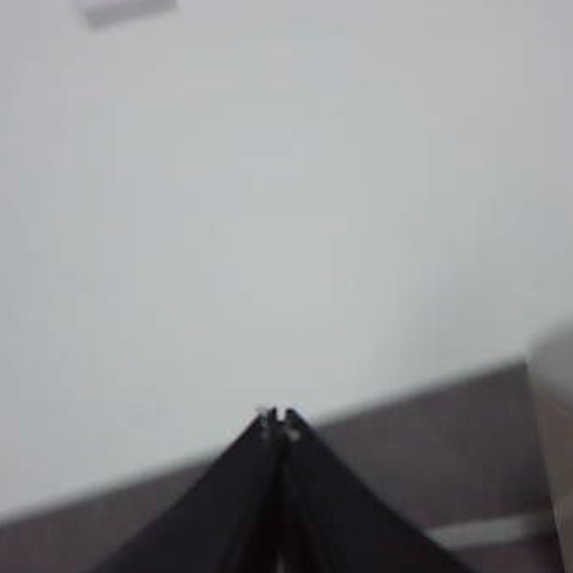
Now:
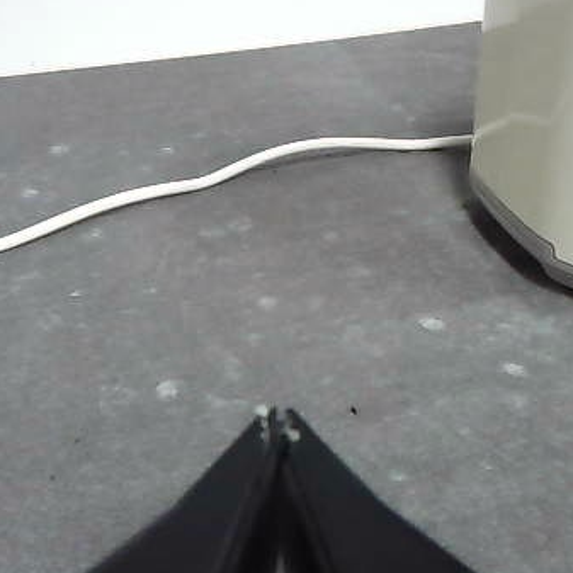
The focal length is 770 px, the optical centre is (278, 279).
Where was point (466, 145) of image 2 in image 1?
[552, 528]
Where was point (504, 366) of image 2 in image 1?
out of view
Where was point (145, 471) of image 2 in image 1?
out of view
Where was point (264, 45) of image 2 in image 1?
[346, 409]
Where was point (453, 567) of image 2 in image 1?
on the gripper
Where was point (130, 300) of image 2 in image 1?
out of view
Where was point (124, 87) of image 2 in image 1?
hidden
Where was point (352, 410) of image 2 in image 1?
out of view
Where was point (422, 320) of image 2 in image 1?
out of view
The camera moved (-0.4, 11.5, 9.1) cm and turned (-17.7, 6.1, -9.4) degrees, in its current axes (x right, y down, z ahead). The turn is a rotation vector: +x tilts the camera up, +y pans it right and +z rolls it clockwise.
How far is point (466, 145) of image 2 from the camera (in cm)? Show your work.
Same point in image 1: (552, 528)
Lens distortion: small
Corrected for the turn = (552, 528) rotated by (17.7, -6.1, 9.4) degrees = (429, 310)
Parallax in y = 310 - 145 = 165 px
Pixels from centre = 310 - 279 = 31 px
Depth = (focal length * move down - pixels from centre * move ahead) / parallax = (770 * 11.5 - 31 * 9.1) / 165 = (8855 - 282.1) / 165 = 8572.9 / 165 = 52.0 cm
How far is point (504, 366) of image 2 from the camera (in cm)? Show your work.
Same point in image 1: out of view, so can't triangulate
Depth by eye ≈ 32.9 cm
